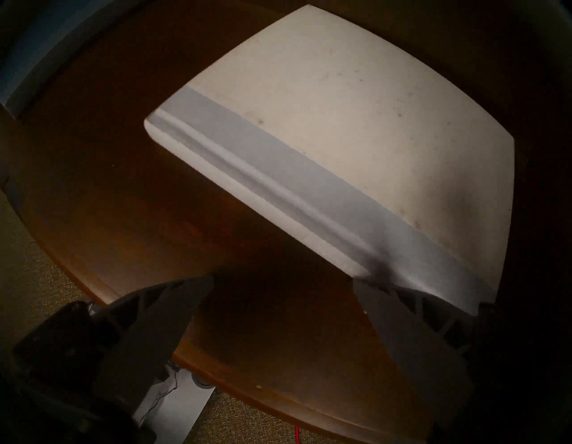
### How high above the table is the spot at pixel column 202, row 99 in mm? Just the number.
20

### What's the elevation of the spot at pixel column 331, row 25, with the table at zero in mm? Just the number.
18

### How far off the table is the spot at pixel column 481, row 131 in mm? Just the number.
22

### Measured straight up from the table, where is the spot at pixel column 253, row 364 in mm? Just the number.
0

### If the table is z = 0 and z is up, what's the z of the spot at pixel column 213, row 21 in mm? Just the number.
0

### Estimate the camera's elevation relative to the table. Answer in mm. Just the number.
126

